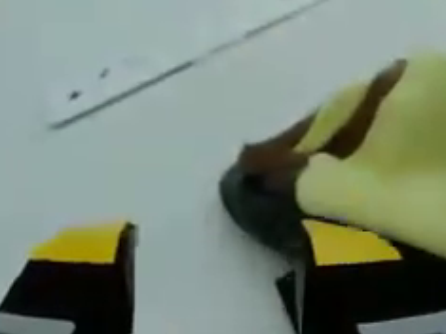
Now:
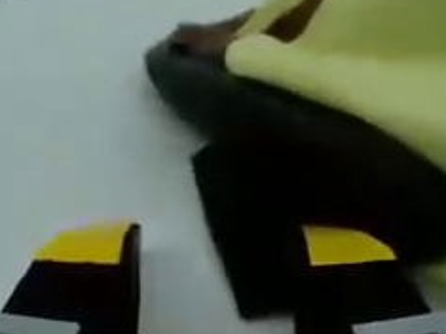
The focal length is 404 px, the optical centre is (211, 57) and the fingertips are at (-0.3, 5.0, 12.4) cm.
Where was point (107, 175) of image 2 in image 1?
[196, 298]
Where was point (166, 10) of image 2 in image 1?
[227, 125]
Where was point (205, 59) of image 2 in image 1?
[279, 197]
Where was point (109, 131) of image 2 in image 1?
[195, 259]
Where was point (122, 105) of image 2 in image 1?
[204, 234]
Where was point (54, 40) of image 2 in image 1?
[126, 174]
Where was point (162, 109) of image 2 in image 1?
[242, 235]
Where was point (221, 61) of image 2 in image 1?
[293, 199]
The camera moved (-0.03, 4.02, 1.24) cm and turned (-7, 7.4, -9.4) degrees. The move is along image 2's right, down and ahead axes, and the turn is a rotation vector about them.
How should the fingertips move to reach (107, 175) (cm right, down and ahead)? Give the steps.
In image 1: (196, 298)
Lens distortion: too large to triangulate
Estimated depth ≈ 15.7 cm
Right of the camera ≈ -4.3 cm
Down from the camera ≈ 4.9 cm
Offset = (right, down, depth) - fingertips = (-4.3, 4.9, 15.7) - (-0.3, 5.0, 12.4) = (-4.0, -0.1, 3.3) cm
Is that point where the fingertips would close? no
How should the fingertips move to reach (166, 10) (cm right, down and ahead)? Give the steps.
In image 1: (227, 125)
Lens distortion: small
Corrected for the turn = (227, 125) rotated by (7, -7.4, 9.4) degrees = (168, 73)
Parallax in y = 73 - 10 = 63 px
Pixels from centre = 73 - 57 = 16 px
Depth = (focal length × move down - pixels from centre × move ahead) / parallax = (404 × 4.02 - 16 × 1.24) / 63 = (1624.08 - 19.84) / 63 = 1604.24 / 63 = 25.5 cm
Right of the camera = (x - centre x) × depth / focal length = (166 - 211) × 25.5 / 404 = -2.8 cm
Down from the camera = (y - centre y) × depth / focal length = (10 - 57) × 25.5 / 404 = -3.0 cm
Offset = (right, down, depth) - fingertips = (-2.8, -3.0, 25.5) - (-0.3, 5.0, 12.4) = (-2.5, -8.0, 13.1) cm
Is that point where the fingertips would close? no
